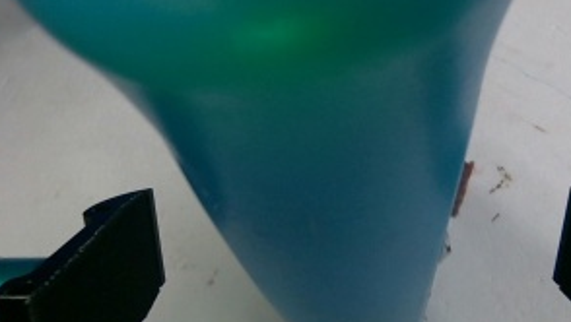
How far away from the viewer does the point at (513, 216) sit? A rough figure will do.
17 centimeters.
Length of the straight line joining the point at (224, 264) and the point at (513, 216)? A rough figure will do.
13 centimeters.
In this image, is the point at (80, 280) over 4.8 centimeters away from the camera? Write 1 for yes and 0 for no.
1
